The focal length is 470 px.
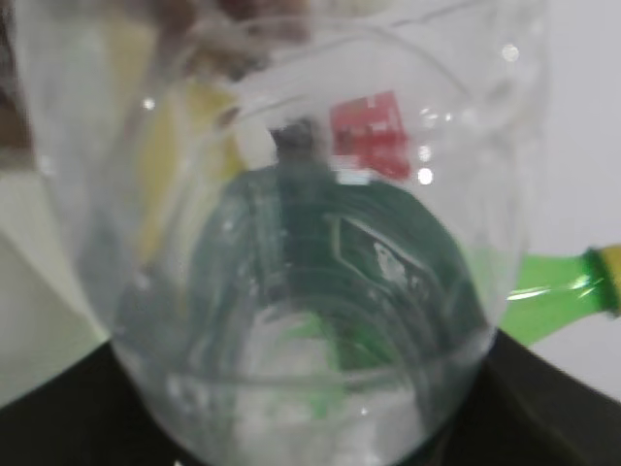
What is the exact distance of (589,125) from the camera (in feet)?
0.986

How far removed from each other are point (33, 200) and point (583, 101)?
305 mm

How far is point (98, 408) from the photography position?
68 millimetres

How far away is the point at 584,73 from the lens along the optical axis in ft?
0.963

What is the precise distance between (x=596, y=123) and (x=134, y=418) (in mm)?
316

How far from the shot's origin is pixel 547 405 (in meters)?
0.068

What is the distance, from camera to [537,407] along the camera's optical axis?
6.8 centimetres

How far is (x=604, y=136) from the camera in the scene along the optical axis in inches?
11.85

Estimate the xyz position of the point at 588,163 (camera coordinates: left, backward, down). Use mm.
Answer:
(-176, -306, -33)

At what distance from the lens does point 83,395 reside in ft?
0.232

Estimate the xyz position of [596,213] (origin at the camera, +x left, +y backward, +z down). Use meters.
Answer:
(-0.184, -0.312, -0.002)

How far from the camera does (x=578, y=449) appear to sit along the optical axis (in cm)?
5.6

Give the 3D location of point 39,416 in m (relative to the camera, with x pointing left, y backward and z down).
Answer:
(0.037, -0.065, 0.027)

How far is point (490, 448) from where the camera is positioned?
0.254 ft

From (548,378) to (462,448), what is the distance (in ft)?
0.080

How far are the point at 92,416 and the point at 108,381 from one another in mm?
10
